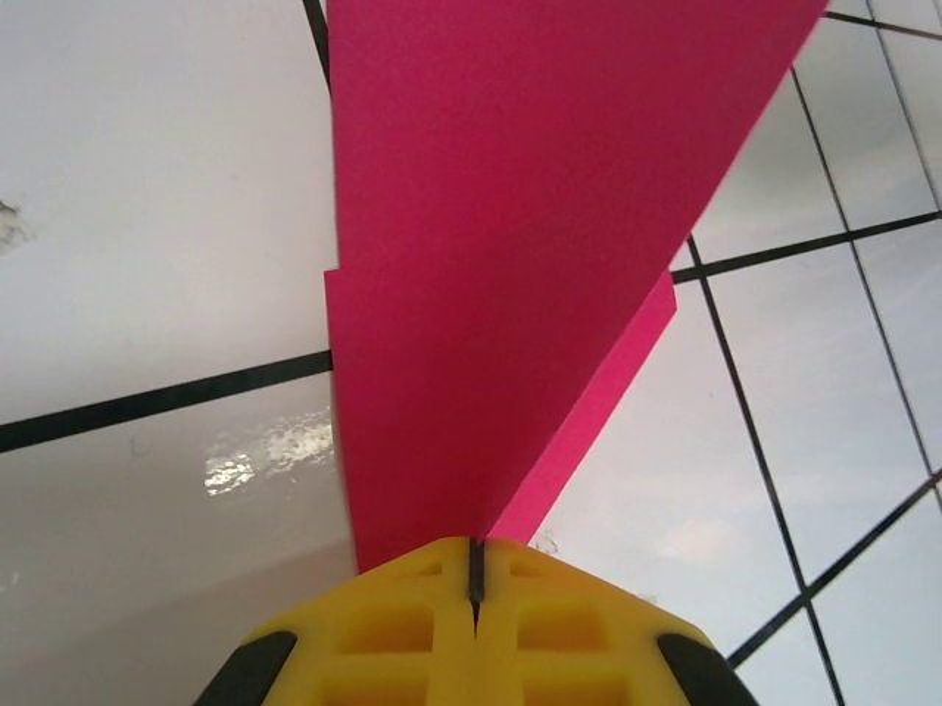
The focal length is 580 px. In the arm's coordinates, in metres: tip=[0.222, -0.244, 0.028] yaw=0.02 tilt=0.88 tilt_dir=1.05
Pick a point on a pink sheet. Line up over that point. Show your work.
Pink sheet: pixel (517, 221)
Spot straight below the gripper: (417, 559)
Gap right in the picture ≈ 0.006 m
Gap up in the picture ≈ 0.061 m
Picture right, in the arm's axes = (cos(yaw), sin(yaw)) = (cos(0.02), sin(0.02)) = (1.000, 0.020)
Picture up, in the arm's axes = (-sin(yaw), cos(yaw)) = (-0.020, 1.000)
Move = gap right × picture right + gap up × picture up = 0.006 × (1.000, 0.020) + 0.061 × (-0.020, 1.000) = (0.005, 0.061) m
Target = tip + move = (0.222, -0.244) + (0.005, 0.061) = (0.227, -0.183) m
Length of the move = √(0.005² + 0.061²) = 0.061 m
Lined up before the move (within 0.02 m)? 0.061 ≥ 0.02, so no
